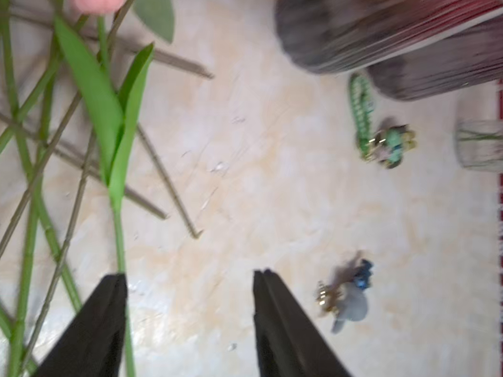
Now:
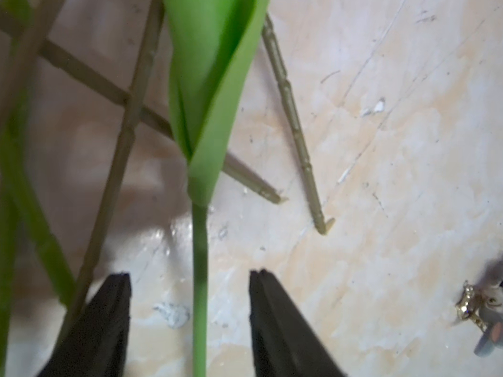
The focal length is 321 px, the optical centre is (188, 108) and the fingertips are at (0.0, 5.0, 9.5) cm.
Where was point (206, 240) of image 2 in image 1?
[123, 239]
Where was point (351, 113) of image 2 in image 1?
[202, 171]
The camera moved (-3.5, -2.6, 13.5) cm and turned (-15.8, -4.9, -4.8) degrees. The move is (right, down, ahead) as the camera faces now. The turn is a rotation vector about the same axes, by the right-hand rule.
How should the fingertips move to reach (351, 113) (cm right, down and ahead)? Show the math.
In image 1: (202, 171)
Lens distortion: small
Without the rotation = (202, 171) rotated by (15.8, 4.9, 4.8) degrees = (228, 84)
Shift in x = 228 - 351 = -123 px
Pixels from centre = 228 - 188 = 40 px
Depth = (focal length · move right - pixels from centre · move ahead) / shift = (321 · (-3.5) - 40 · 13.5) / (-123) = (-1123.5 - 540) / (-123) = -1663.5 / (-123) = 13.5 cm
Right of the camera = (x - centre x) · depth / focal length = (351 - 188) · 13.5 / 321 = 6.9 cm
Down from the camera = (y - centre y) · depth / focal length = (113 - 108) · 13.5 / 321 = 0.2 cm
From the fingertips = (right, down, depth) - fingertips = (6.9, 0.2, 13.5) - (0.0, 5.0, 9.5) = (6.9, -4.8, 4.0) cm
Between the fingers? no
